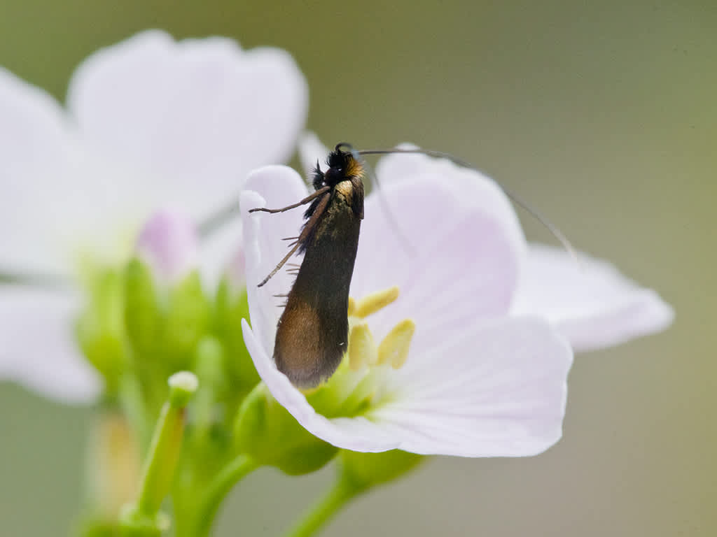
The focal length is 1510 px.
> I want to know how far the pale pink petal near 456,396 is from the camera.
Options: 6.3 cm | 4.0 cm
4.0 cm
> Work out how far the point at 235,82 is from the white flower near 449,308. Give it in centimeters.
1.5 cm
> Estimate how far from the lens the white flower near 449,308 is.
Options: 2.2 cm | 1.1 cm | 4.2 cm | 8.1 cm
4.2 cm
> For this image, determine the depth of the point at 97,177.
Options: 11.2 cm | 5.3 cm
5.3 cm
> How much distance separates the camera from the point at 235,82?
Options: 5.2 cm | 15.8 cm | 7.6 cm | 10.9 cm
5.2 cm
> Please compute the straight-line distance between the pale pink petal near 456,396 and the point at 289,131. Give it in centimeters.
1.6 cm
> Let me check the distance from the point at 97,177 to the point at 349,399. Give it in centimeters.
1.6 cm
